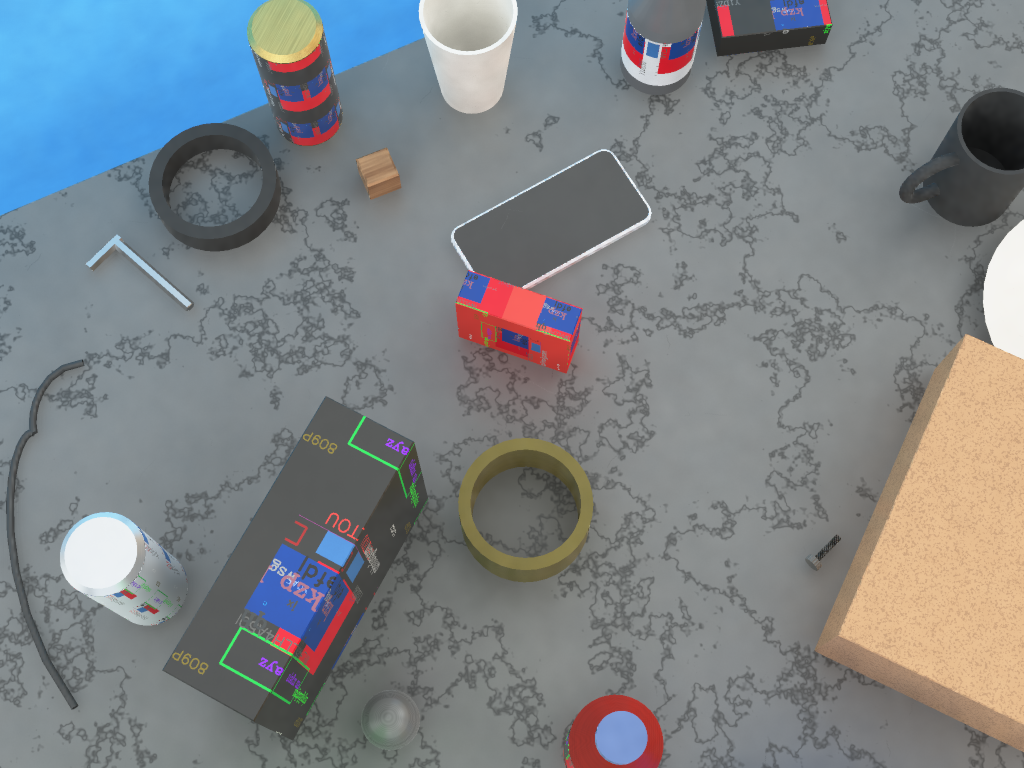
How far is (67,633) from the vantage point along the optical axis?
1027mm

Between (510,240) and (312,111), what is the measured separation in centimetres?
17.5

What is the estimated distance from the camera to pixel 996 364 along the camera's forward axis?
1.001 m

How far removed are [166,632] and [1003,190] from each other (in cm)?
67.5

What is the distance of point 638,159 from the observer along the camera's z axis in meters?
1.137

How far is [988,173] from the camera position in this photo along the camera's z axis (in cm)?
103.7

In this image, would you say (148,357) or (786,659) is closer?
(786,659)

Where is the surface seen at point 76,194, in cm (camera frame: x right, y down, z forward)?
(-33.5, -14.6, 112.8)

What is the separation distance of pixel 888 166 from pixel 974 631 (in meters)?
0.378

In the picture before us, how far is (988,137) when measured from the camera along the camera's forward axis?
1.115 m

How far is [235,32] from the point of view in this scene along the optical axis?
1.315 meters

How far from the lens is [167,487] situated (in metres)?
1.058

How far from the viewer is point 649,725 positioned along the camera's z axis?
2.914 ft

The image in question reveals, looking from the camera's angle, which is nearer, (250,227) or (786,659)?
(786,659)

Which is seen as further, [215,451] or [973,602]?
[215,451]

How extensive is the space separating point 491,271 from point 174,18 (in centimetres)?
39.0

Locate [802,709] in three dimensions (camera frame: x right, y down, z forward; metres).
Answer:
(0.200, 0.224, 1.011)

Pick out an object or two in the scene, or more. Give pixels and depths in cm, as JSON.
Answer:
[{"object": "mug", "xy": [966, 177], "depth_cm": 105.7}]
